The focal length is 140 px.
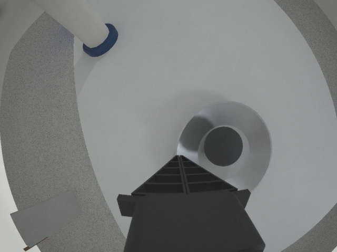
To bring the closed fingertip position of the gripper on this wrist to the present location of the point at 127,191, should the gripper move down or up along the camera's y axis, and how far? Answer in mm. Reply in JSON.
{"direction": "down", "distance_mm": 86}

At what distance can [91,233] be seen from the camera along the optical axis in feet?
3.902

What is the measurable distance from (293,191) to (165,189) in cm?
30.9

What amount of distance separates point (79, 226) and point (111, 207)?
6.088 feet

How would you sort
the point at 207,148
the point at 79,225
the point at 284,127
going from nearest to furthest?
the point at 207,148 < the point at 284,127 < the point at 79,225

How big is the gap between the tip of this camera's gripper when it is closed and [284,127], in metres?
0.226

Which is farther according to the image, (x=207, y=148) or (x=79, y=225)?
(x=79, y=225)

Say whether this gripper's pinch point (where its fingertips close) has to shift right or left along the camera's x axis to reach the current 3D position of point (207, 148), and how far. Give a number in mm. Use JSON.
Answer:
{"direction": "right", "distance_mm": 40}

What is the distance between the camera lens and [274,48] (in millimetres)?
211

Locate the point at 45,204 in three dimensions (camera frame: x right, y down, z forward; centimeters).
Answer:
(-117.9, 76.0, 79.3)

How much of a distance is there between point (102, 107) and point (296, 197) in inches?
18.21

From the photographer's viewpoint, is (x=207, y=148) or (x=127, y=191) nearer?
(x=207, y=148)

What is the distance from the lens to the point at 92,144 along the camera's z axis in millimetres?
243

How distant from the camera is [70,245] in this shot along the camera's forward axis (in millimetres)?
1227

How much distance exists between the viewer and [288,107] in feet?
0.665

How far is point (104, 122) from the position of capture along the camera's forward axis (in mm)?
243

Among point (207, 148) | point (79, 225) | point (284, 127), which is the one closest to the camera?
point (207, 148)

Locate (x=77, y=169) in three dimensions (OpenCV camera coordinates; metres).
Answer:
(-1.009, 0.480, 1.247)

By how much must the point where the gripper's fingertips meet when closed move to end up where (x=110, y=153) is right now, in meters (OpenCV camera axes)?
(-0.119, 0.014, 0.097)

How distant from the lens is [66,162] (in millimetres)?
1273

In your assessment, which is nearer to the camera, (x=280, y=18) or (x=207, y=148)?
(x=207, y=148)

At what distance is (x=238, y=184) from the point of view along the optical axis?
197 millimetres

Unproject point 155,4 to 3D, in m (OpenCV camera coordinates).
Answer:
(-0.034, -0.305, 0.251)

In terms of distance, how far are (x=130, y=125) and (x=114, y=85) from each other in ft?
0.283

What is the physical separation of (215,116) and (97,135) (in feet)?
0.710

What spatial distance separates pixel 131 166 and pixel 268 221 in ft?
1.022

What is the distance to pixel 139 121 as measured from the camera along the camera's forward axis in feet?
0.770
